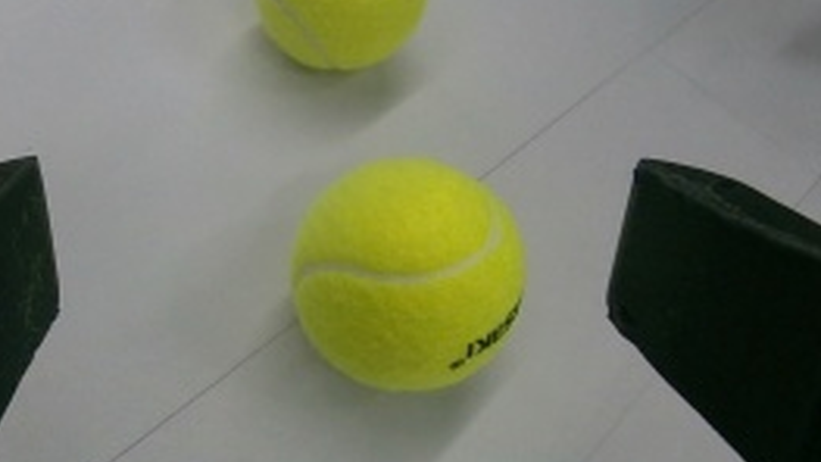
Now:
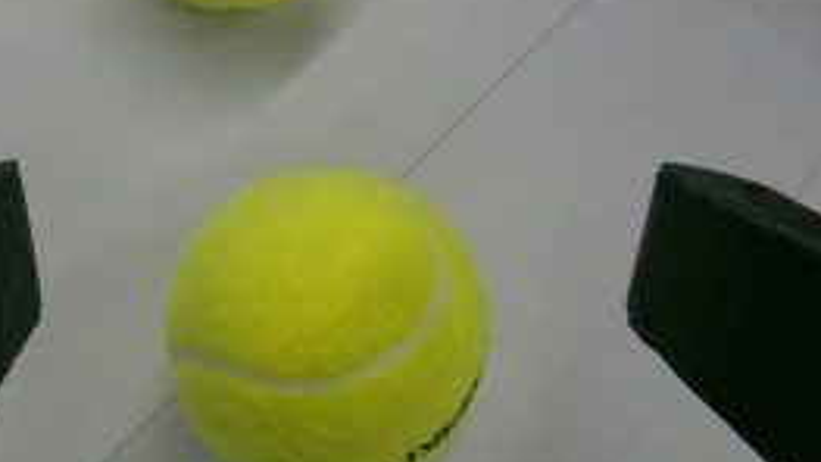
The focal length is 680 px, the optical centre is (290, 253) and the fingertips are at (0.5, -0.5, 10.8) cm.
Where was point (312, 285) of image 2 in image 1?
[412, 213]
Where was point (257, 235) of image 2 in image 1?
[373, 186]
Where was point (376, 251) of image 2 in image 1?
[453, 197]
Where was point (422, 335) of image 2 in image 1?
[484, 255]
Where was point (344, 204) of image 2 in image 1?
[432, 171]
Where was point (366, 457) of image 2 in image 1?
[442, 339]
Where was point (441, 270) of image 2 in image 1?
[495, 218]
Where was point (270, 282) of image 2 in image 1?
[383, 211]
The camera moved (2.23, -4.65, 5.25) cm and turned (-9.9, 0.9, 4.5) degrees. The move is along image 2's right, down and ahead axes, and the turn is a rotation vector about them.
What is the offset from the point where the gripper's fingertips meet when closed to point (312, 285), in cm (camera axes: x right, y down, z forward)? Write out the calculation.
Same point in image 1: (412, 213)
Lens distortion: small
Corrected for the turn = (412, 213) rotated by (9.9, -0.9, -4.5) degrees = (396, 84)
Shift in y = 84 - 285 = -201 px
Pixels from centre = 84 - 253 = -169 px
Depth = (focal length * move down - pixels from centre * move ahead) / shift = (680 * (-4.65) - (-169) * 5.25) / (-201) = (-3162 - (-887.25)) / (-201) = -2274.75 / (-201) = 11.3 cm
Right of the camera = (x - centre x) * depth / focal length = (312 - 290) * 11.3 / 680 = 0.4 cm
Down from the camera = (y - centre y) * depth / focal length = (285 - 253) * 11.3 / 680 = 0.5 cm
Offset = (right, down, depth) - fingertips = (0.4, 0.5, 11.3) - (0.5, -0.5, 10.8) = (-0.1, 1.0, 0.5) cm
Between the fingers? maybe
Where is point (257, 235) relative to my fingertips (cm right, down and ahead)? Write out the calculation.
Same point in image 1: (373, 186)
Lens distortion: small
Corrected for the turn = (373, 186) rotated by (9.9, -0.9, -4.5) degrees = (354, 58)
Shift in y = 58 - 235 = -177 px
Pixels from centre = 58 - 253 = -195 px
Depth = (focal length * move down - pixels from centre * move ahead) / shift = (680 * (-4.65) - (-195) * 5.25) / (-177) = (-3162 - (-1023.75)) / (-177) = -2138.25 / (-177) = 12.1 cm
Right of the camera = (x - centre x) * depth / focal length = (257 - 290) * 12.1 / 680 = -0.6 cm
Down from the camera = (y - centre y) * depth / focal length = (235 - 253) * 12.1 / 680 = -0.3 cm
Offset = (right, down, depth) - fingertips = (-0.6, -0.3, 12.1) - (0.5, -0.5, 10.8) = (-1.1, 0.2, 1.3) cm
Between the fingers? maybe
